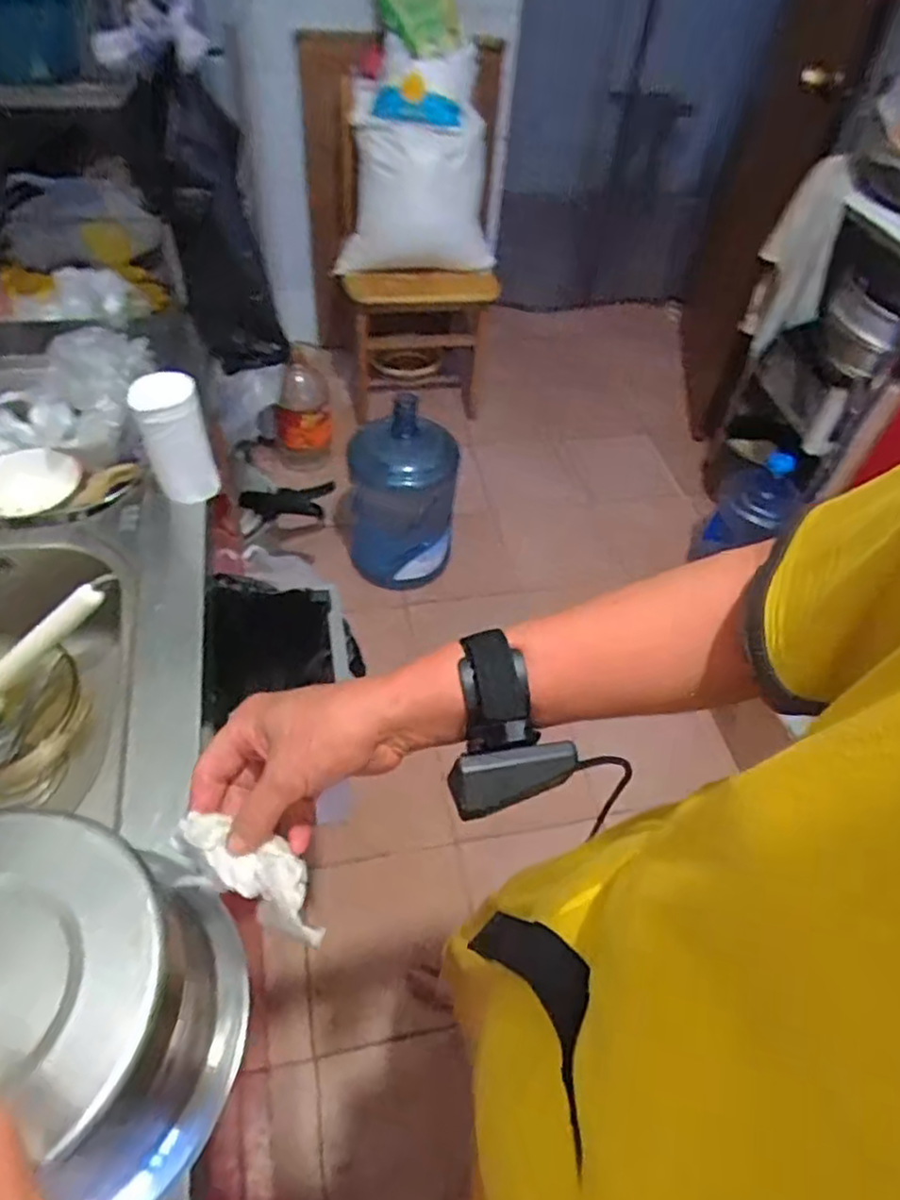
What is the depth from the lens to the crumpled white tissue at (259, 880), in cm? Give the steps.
Edge pixels: (182, 820), (324, 936)
True size across the view: about 10.1 cm
Size in pixels = sqrt((324 - 182)^2 + (936 - 820)^2) = 183 px
Focal length: about 700 px
Distance = focal length * true size / size in pixels = 700 * 10.1 / 183 = 38.6 cm
